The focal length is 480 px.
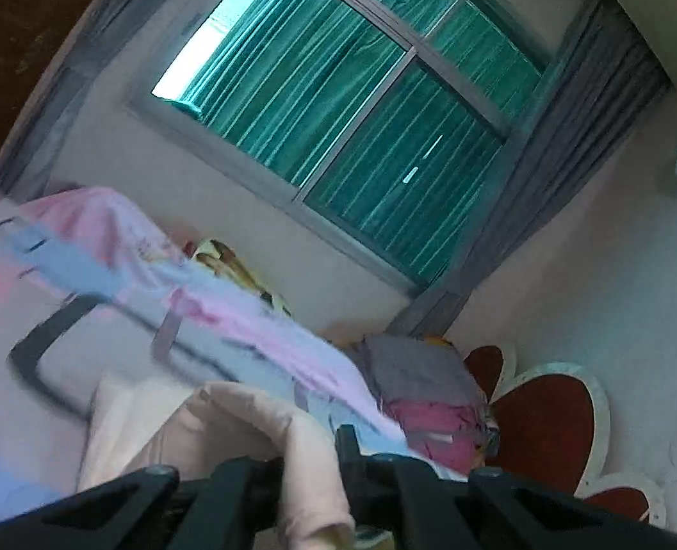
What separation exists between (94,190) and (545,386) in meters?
1.740

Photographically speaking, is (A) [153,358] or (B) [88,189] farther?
(B) [88,189]

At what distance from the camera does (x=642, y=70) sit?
1.988 m

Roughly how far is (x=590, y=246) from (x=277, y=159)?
150.4 cm

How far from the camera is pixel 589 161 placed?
6.901 feet

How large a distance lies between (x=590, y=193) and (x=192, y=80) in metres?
1.967

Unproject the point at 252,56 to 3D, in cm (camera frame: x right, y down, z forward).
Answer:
(-34.7, -90.6, 179.3)

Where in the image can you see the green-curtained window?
(337, 73)

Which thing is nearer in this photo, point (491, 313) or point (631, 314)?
point (631, 314)

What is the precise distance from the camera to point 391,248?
215.9cm

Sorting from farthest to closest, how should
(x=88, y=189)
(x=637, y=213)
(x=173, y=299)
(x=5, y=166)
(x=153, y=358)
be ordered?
(x=637, y=213) > (x=5, y=166) > (x=88, y=189) > (x=173, y=299) > (x=153, y=358)

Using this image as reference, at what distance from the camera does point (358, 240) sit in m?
2.108

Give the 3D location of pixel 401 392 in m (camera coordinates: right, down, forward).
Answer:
(0.230, 0.421, 1.673)

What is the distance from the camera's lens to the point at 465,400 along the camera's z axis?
168.5 centimetres

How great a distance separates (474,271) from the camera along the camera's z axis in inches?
83.99

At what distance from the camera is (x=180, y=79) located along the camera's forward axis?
1.756m

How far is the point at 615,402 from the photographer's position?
4.902 feet

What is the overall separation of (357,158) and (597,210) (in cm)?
123.3

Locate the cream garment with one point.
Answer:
(157, 425)
